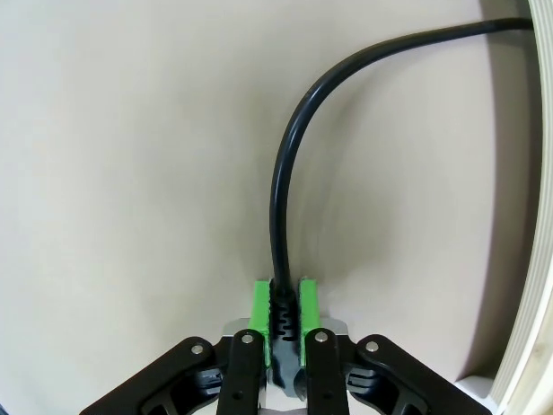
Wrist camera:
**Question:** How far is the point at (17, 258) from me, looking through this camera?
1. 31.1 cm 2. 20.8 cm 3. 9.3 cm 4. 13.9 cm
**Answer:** 4

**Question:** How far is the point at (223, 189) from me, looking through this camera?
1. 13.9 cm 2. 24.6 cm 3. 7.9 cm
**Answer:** 1

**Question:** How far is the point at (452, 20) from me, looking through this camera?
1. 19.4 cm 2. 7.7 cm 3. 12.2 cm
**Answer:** 3

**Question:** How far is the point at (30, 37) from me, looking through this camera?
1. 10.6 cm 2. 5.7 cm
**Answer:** 1

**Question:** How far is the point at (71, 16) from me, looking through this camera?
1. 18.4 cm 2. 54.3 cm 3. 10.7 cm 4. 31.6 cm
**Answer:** 3

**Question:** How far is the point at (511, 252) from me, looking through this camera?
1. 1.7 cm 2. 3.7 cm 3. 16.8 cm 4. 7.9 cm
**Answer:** 3

